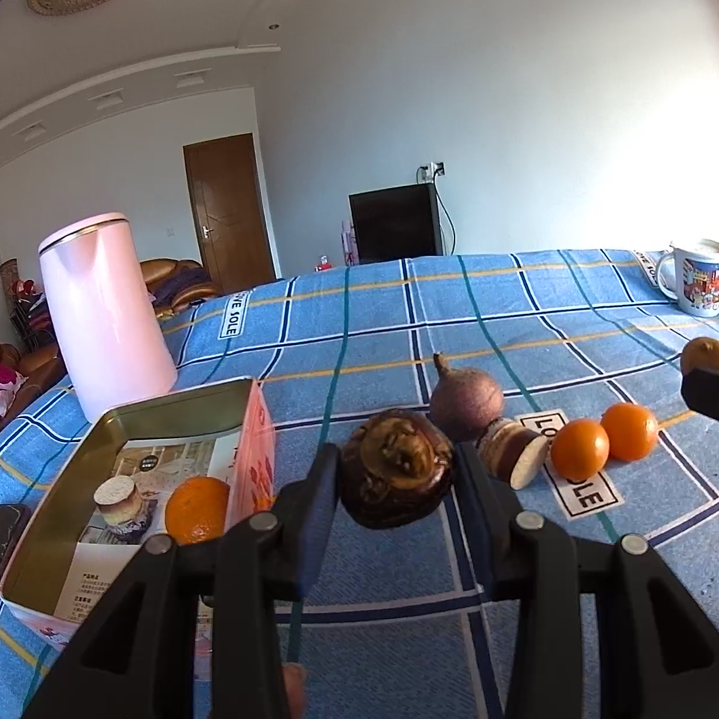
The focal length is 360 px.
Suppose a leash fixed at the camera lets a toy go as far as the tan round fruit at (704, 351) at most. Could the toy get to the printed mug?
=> No
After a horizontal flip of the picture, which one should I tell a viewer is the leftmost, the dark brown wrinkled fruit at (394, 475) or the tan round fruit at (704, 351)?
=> The tan round fruit
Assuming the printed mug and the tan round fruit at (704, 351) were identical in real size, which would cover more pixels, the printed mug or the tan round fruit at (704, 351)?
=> The tan round fruit
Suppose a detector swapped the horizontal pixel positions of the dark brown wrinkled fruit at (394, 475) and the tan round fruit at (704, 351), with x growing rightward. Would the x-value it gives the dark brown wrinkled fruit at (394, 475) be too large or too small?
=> Too large
